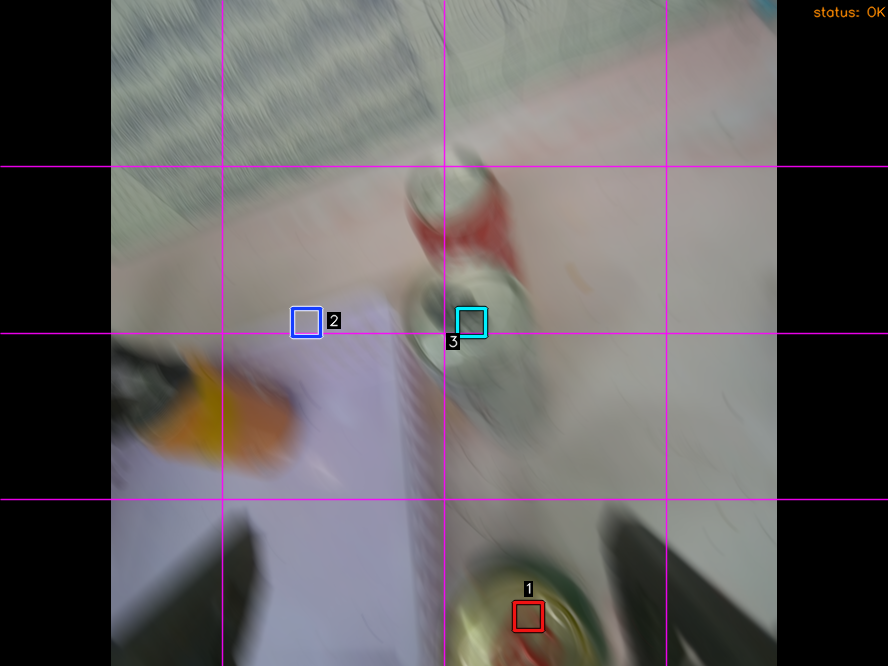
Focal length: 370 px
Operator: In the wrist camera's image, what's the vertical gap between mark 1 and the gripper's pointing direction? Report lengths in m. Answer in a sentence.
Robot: According to the wrist camera, mark 1 sits relative to the claw's center line at 0.062 metres down.
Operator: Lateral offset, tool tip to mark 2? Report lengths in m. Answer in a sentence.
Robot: The sideways correction needed to align the end effector with mark 2 is 0.094 metres to the left.
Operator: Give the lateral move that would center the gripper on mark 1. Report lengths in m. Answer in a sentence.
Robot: The side-to-side move that centers the gripper on mark 1 is 0.035 metres to the right.
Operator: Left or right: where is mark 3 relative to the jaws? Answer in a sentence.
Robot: Measured against the claw, mark 3 lies right.
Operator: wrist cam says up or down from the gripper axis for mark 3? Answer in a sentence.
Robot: In my own camera frame, to point at mark 3 I have to go up.
